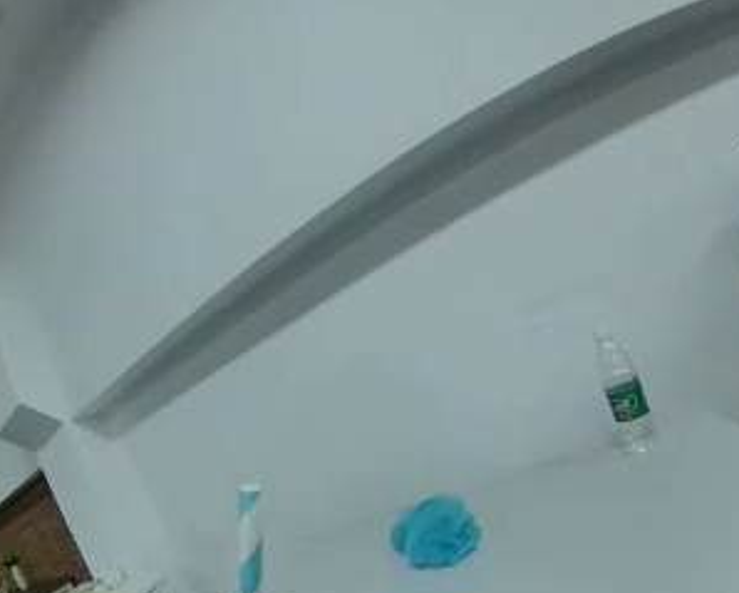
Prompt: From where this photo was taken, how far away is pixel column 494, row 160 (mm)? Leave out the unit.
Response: 987

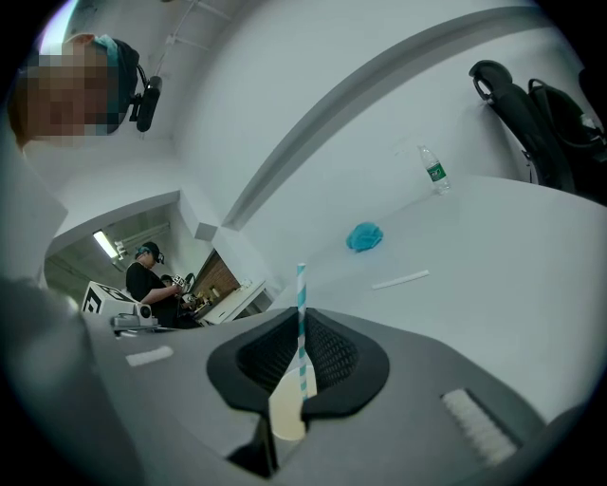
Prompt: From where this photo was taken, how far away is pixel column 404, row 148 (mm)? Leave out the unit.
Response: 624

